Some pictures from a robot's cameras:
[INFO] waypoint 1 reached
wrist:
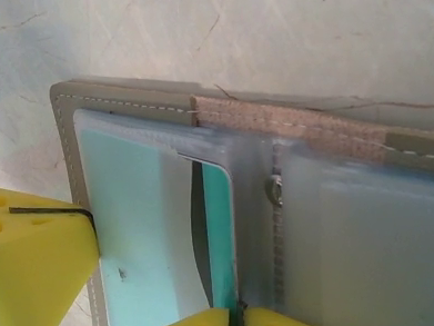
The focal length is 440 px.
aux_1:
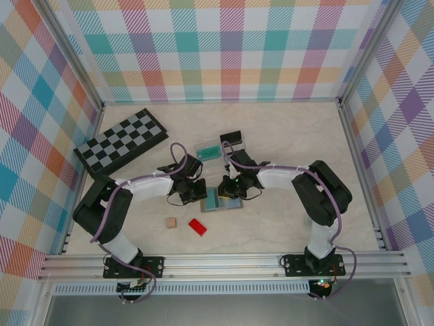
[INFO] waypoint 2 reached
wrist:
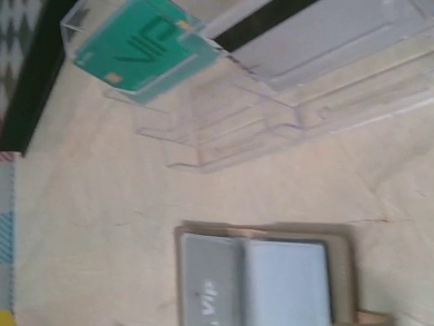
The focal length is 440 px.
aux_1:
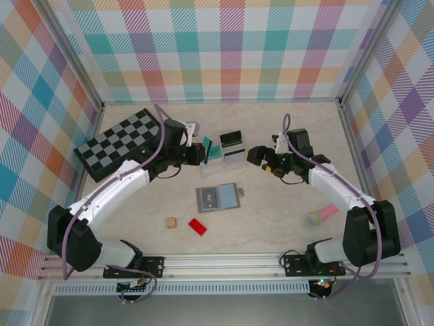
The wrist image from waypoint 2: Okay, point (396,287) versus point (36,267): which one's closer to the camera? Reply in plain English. Comparing point (396,287) and point (36,267), the smaller distance from the camera belongs to point (396,287).
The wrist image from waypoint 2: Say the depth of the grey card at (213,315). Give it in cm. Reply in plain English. The estimated depth of the grey card at (213,315) from the camera is 30.2 cm.
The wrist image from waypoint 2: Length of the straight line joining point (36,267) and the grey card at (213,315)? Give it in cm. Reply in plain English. Between point (36,267) and the grey card at (213,315), the distance is 41.0 cm.
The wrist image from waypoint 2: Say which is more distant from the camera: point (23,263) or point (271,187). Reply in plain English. Of point (23,263) and point (271,187), the camera is farther from point (23,263).
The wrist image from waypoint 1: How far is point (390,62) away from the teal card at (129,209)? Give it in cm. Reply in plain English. A string stretched from point (390,62) to the teal card at (129,209) would measure 7.2 cm.
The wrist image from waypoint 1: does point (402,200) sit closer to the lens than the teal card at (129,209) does yes
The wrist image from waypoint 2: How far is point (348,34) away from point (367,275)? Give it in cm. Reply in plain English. In the real scene, point (348,34) and point (367,275) are separated by 12.2 cm, point to point.
